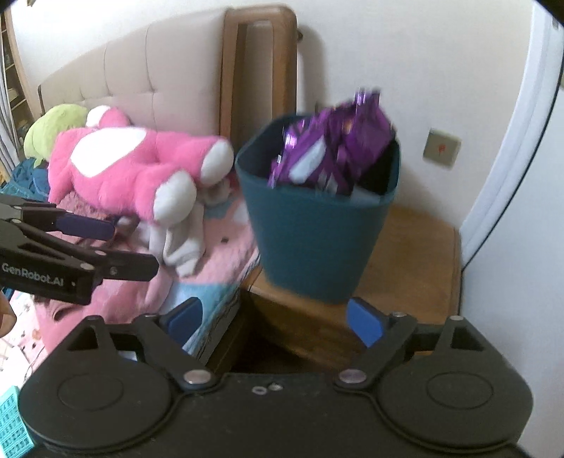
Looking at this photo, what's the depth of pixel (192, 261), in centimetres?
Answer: 52.0 centimetres
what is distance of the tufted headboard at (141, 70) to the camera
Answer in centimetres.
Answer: 54.6 centimetres
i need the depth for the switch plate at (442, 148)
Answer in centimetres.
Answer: 49.2 centimetres
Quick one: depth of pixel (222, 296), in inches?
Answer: 20.5 inches
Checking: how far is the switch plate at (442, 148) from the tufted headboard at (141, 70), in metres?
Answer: 0.807 metres
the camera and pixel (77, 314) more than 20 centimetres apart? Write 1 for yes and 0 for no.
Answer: 1
